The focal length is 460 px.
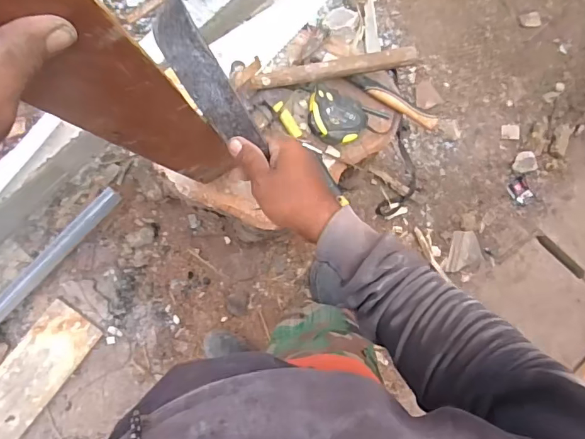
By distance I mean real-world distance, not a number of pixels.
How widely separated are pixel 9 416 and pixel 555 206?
177.4 centimetres

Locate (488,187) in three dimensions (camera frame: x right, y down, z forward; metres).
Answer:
(0.639, -0.104, 1.506)

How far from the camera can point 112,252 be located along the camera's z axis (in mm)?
1342

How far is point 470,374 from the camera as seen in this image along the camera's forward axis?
387mm

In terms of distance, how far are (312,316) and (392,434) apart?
54.8 cm

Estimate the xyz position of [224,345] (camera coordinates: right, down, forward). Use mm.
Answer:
(-184, 344, 1260)

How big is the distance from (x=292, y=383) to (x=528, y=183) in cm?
142.6

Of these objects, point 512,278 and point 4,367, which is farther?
point 512,278

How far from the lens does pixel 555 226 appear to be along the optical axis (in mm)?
1555

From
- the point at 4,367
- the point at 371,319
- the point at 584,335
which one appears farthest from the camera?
the point at 584,335

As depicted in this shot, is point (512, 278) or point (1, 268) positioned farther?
point (512, 278)

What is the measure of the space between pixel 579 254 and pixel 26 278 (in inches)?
66.13

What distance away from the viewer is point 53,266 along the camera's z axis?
126.1cm

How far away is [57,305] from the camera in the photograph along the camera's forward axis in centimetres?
126.6

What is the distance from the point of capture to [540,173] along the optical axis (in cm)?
153.2

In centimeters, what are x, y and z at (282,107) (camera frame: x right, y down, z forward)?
(-1.8, -20.2, 83.1)

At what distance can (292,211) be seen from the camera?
465mm

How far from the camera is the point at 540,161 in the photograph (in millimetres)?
1583

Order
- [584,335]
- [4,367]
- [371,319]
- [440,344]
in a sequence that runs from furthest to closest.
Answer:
[584,335], [4,367], [371,319], [440,344]

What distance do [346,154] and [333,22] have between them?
0.762 metres

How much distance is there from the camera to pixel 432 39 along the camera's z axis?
1.497m

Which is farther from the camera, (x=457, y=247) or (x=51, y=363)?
(x=457, y=247)

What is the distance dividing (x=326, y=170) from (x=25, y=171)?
2.371 feet
